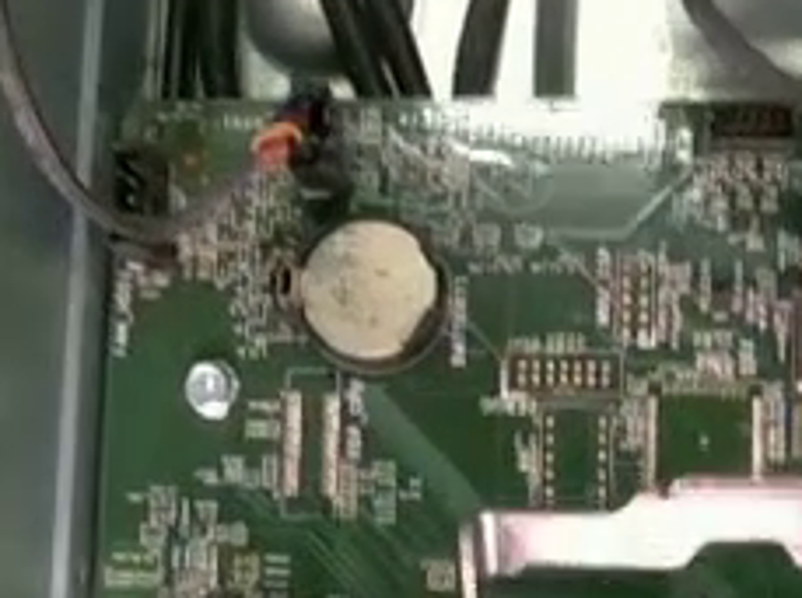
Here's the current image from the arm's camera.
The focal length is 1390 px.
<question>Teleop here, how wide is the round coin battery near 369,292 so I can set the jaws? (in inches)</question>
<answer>Looks like 0.9 inches.</answer>
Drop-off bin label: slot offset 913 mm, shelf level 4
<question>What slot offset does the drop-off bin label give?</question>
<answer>The label gives a slot offset of 913 mm.</answer>
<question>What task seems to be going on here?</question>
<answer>Working on electronics, perhaps disassembling a computer.</answer>
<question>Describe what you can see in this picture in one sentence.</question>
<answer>A green circuit board with a round coin battery, small connectors and a silver screw sits inside a metal case, with dark cables along the top and a shiny metallic piece at the lower right.</answer>
